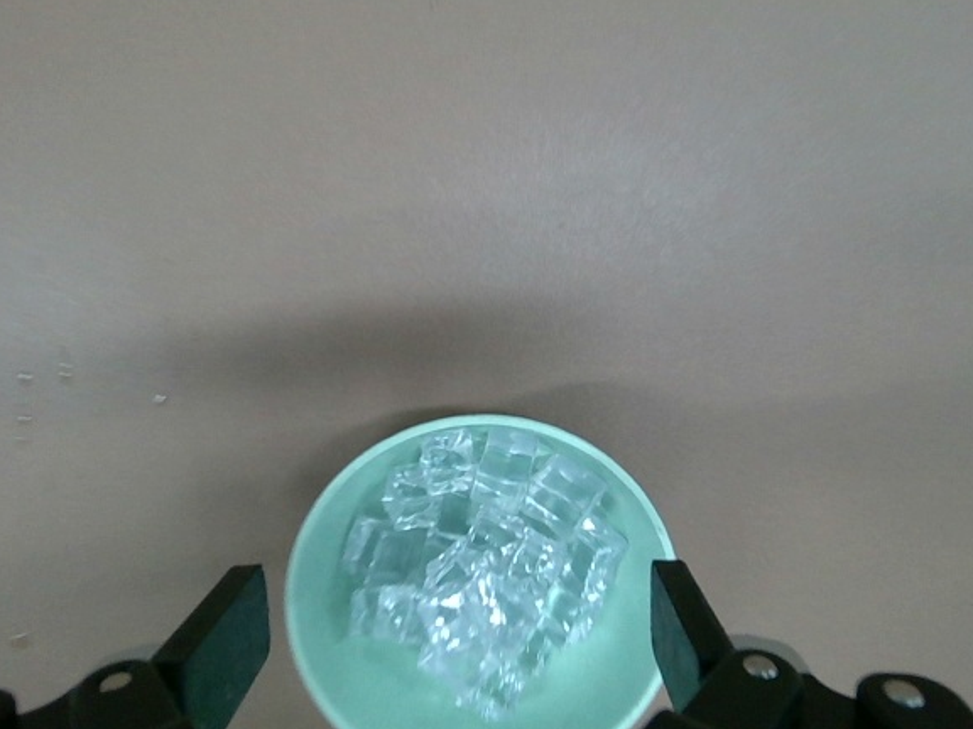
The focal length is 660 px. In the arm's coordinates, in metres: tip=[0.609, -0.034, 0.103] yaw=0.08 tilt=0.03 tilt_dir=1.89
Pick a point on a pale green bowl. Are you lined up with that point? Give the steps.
Pale green bowl: pixel (593, 691)
Where the gripper would land: (472, 485)
Offset right in the picture ~ 0.044 m
Offset up in the picture ~ -0.077 m
Picture right, in the arm's axes = (cos(yaw), sin(yaw)) = (cos(0.08), sin(0.08)) = (0.997, 0.080)
Picture up, in the arm's axes = (-sin(yaw), cos(yaw)) = (-0.080, 0.997)
Move = offset right * picture right + offset up * picture up = 0.044 * (0.997, 0.080) + (-0.077) * (-0.080, 0.997) = (0.050, -0.073) m
Goal = tip + move = (0.609, -0.034) + (0.050, -0.073) = (0.659, -0.107) m
Distance to move = sqrt(0.050**2 + (-0.073)**2) = 0.088 m
Lined up (within 0.02 m)? 0.088 >= 0.02, so no
